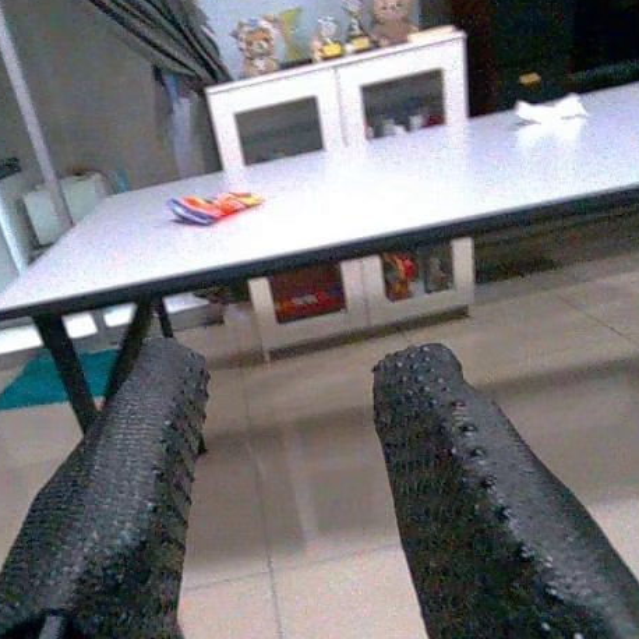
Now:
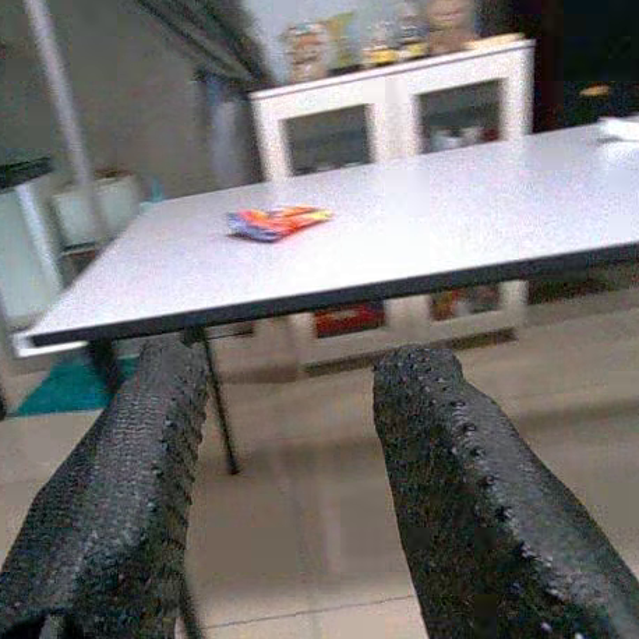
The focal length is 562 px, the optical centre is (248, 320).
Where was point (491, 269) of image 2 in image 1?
[393, 238]
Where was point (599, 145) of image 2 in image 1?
[517, 128]
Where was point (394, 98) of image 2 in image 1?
[341, 90]
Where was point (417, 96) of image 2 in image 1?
[363, 88]
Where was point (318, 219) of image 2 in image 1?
[251, 203]
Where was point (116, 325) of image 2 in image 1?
[62, 302]
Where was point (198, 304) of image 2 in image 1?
[136, 280]
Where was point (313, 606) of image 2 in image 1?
[272, 567]
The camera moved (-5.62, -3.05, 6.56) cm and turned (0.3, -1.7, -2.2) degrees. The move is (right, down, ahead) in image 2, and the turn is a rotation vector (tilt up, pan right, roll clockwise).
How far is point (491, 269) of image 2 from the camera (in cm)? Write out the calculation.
Match in image 1: (393, 238)
Lens distortion: small
With the camera's turn undone = (393, 238) rotated by (-0.3, 1.7, 2.2) degrees = (414, 246)
Shift in x = 414 - 491 = -77 px
Pixels from centre = 414 - 248 = 166 px
Depth = (focal length * move right - pixels from centre * move ahead) / shift = (562 * (-5.62) - 166 * 6.56) / (-77) = (-3158.44 - 1088.96) / (-77) = -4247.4 / (-77) = 55.2 cm
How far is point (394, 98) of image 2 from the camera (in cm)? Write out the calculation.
Match in image 1: (341, 90)
Lens distortion: small
With the camera's turn undone = (341, 90) rotated by (-0.3, 1.7, 2.2) degrees = (367, 96)
Shift in x = 367 - 394 = -27 px
Pixels from centre = 367 - 248 = 119 px
Depth = (focal length * move right - pixels from centre * move ahead) / shift = (562 * (-5.62) - 119 * 6.56) / (-27) = (-3158.44 - 780.64) / (-27) = -3939.08 / (-27) = 145.9 cm
